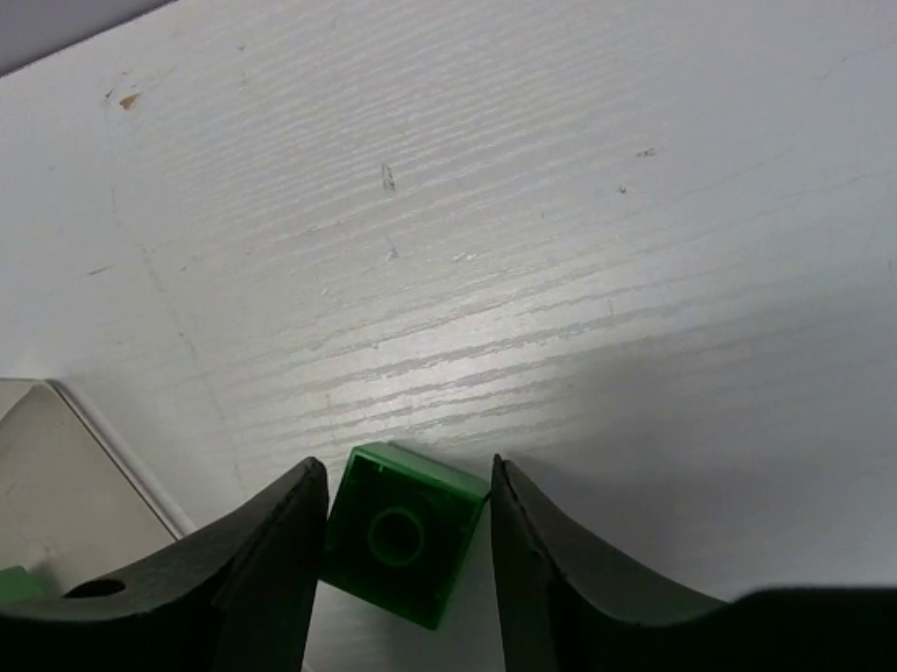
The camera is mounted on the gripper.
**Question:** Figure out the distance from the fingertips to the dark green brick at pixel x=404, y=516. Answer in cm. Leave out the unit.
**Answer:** 1.1

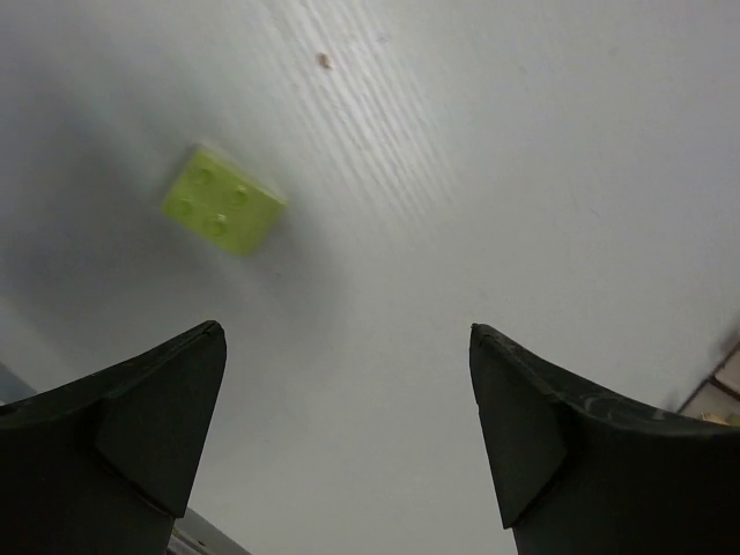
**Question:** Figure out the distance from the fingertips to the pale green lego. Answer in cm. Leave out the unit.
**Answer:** 8.8

